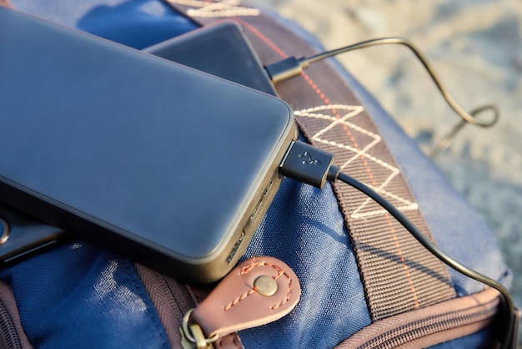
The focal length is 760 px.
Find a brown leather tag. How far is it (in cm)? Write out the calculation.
Position in the image: (249, 297)
Edges: (198, 323), (294, 274)
Size in pixels = sqrt((294 - 198)^2 + (323 - 274)^2) = 108 px
Physical size: about 4.2 cm
Depth = focal length * physical size / size in pixels = 760 * 4.2 / 108 = 29.6 cm
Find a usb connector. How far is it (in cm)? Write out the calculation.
Position in the image: (308, 164)
Edges: (284, 157), (337, 174)
Size in pixels = sqrt((337 - 284)^2 + (174 - 157)^2) = 56 px
Physical size: about 2.2 cm
Depth = focal length * physical size / size in pixels = 760 * 2.2 / 56 = 29.9 cm
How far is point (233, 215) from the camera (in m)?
0.28
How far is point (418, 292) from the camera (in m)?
0.33
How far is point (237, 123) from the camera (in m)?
0.30
